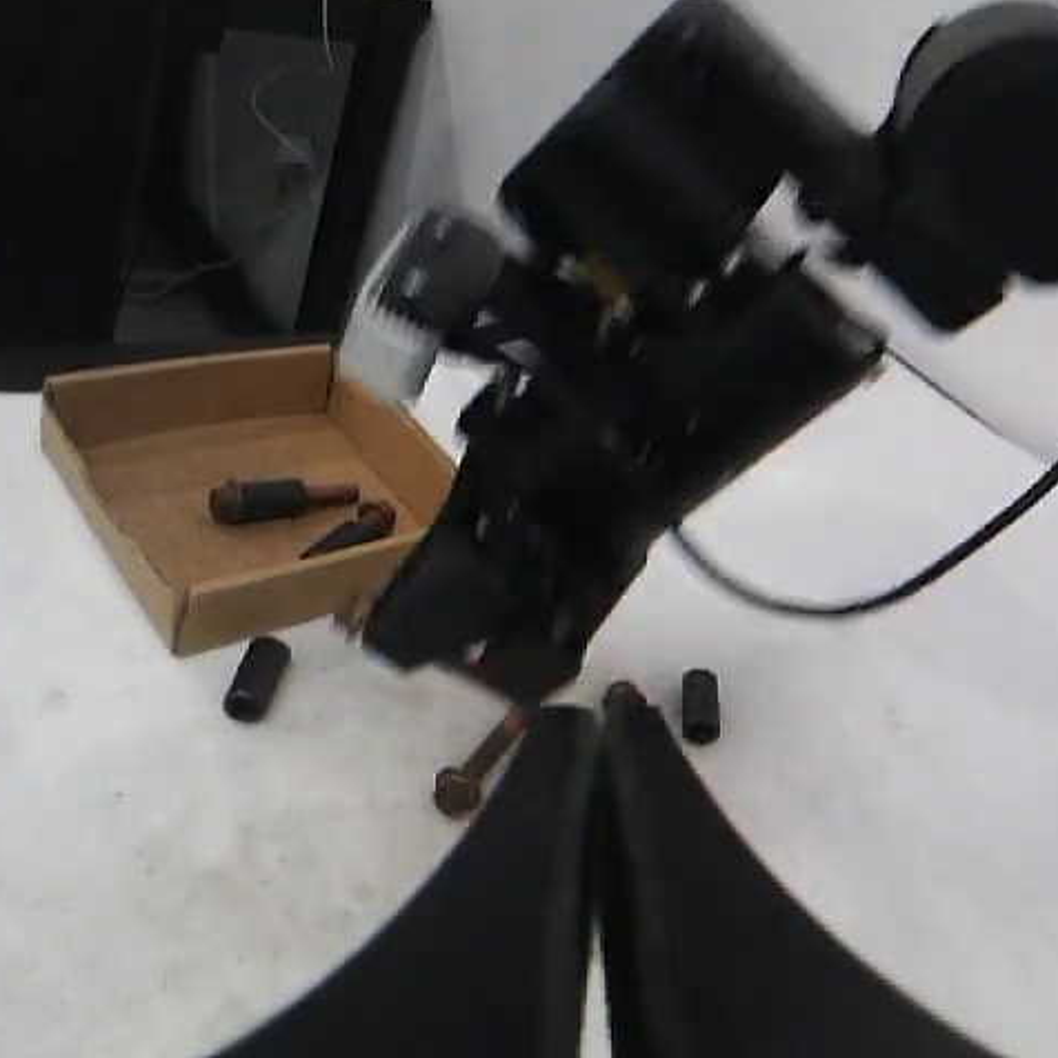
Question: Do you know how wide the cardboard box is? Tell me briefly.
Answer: Width-wise, the cardboard box comes in at 166 millimeters.

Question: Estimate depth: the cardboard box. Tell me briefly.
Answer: The range from the camera to the cardboard box is 548 millimeters.

